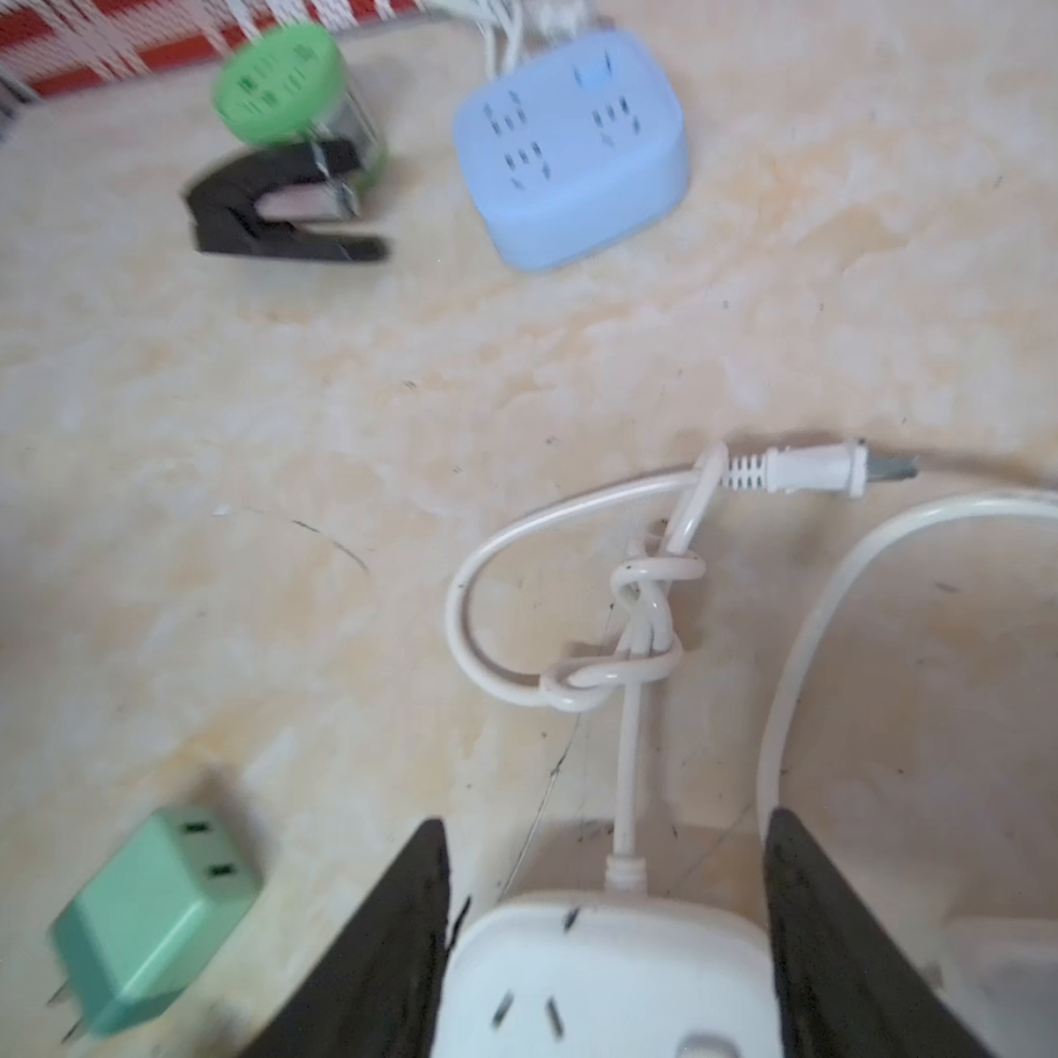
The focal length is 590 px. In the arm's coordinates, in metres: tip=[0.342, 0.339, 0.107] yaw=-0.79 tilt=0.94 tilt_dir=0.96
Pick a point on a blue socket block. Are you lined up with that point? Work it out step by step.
Blue socket block: pixel (572, 146)
Spot straight below the gripper: (670, 838)
Offset right in the image ~ -0.022 m
Offset up in the image ~ 0.252 m
Image right, in the arm's axes = (cos(yaw), sin(yaw)) = (cos(-0.79), sin(-0.79)) = (0.704, -0.710)
Image up, in the arm's axes = (-sin(yaw), cos(yaw)) = (0.710, 0.704)
Move = offset right * image right + offset up * image up = -0.022 * (0.704, -0.710) + 0.252 * (0.710, 0.704) = (0.163, 0.193) m
Goal = tip + move = (0.342, 0.339) + (0.163, 0.193) = (0.505, 0.532) m
Length of the move = sqrt(0.163**2 + 0.193**2) = 0.253 m
Lined up (within 0.02 m)? 0.253 >= 0.02, so no
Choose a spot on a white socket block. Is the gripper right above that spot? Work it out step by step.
White socket block: pixel (614, 979)
Spot straight below the gripper: (670, 838)
Offset right in the image ~ -0.012 m
Offset up in the image ~ -0.028 m
Image right, in the arm's axes = (cos(yaw), sin(yaw)) = (cos(-0.79), sin(-0.79)) = (0.704, -0.710)
Image up, in the arm's axes = (-sin(yaw), cos(yaw)) = (0.710, 0.704)
Move = offset right * image right + offset up * image up = -0.012 * (0.704, -0.710) + (-0.028) * (0.710, 0.704) = (-0.028, -0.011) m
Goal = tip + move = (0.342, 0.339) + (-0.028, -0.011) = (0.314, 0.328) m
Length of the move = sqrt((-0.028)**2 + (-0.011)**2) = 0.030 m
Lined up (within 0.02 m)? 0.030 >= 0.02, so no
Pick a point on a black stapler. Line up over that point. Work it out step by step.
Black stapler: pixel (279, 214)
Spot straight below the gripper: (670, 838)
Offset right in the image ~ -0.174 m
Offset up in the image ~ 0.260 m
Image right, in the arm's axes = (cos(yaw), sin(yaw)) = (cos(-0.79), sin(-0.79)) = (0.704, -0.710)
Image up, in the arm's axes = (-sin(yaw), cos(yaw)) = (0.710, 0.704)
Move = offset right * image right + offset up * image up = -0.174 * (0.704, -0.710) + 0.260 * (0.710, 0.704) = (0.062, 0.307) m
Goal = tip + move = (0.342, 0.339) + (0.062, 0.307) = (0.404, 0.646) m
Length of the move = sqrt(0.062**2 + 0.307**2) = 0.313 m
Lined up already (within 0.02 m)? 0.313 >= 0.02, so no
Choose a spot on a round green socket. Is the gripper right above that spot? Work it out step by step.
Round green socket: pixel (279, 82)
Spot straight below the gripper: (670, 838)
Offset right in the image ~ -0.168 m
Offset up in the image ~ 0.316 m
Image right, in the arm's axes = (cos(yaw), sin(yaw)) = (cos(-0.79), sin(-0.79)) = (0.704, -0.710)
Image up, in the arm's axes = (-sin(yaw), cos(yaw)) = (0.710, 0.704)
Move = offset right * image right + offset up * image up = -0.168 * (0.704, -0.710) + 0.316 * (0.710, 0.704) = (0.106, 0.342) m
Goal = tip + move = (0.342, 0.339) + (0.106, 0.342) = (0.448, 0.681) m
Length of the move = sqrt(0.106**2 + 0.342**2) = 0.358 m
Lined up (within 0.02 m)? 0.358 >= 0.02, so no
